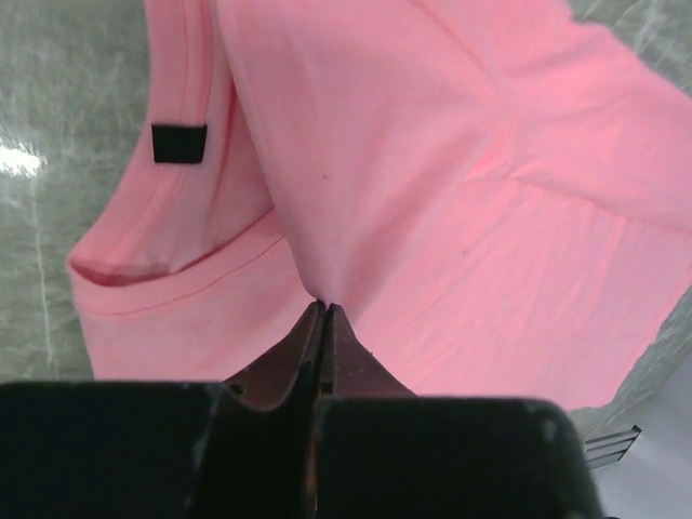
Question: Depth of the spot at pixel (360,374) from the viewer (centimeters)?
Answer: 8.5

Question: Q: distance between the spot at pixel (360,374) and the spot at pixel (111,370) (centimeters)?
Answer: 17.8

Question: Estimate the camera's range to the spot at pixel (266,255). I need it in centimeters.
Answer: 22.7

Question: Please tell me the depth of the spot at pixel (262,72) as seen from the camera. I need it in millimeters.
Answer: 173

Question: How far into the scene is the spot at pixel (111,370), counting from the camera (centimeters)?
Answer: 21.2

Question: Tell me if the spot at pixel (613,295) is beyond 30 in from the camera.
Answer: no

